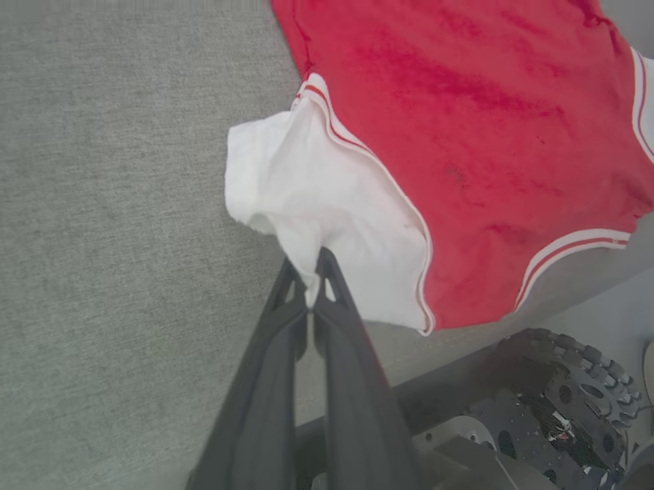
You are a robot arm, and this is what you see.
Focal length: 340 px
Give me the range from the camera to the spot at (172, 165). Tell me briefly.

Roughly 16.7 cm.

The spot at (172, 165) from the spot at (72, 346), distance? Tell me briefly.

Roughly 9.6 cm in a straight line.

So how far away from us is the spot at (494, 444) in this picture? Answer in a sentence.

I'd say 42.3 cm.

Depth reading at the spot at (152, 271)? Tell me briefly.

Approximately 16.1 cm.

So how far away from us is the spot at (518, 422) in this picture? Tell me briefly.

Roughly 44.4 cm.

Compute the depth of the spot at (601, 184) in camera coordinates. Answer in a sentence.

The spot at (601, 184) sits about 25.2 cm away.

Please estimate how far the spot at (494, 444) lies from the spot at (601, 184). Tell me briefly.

Around 34.5 cm, point to point.

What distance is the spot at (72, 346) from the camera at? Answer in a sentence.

I'd say 14.8 cm.

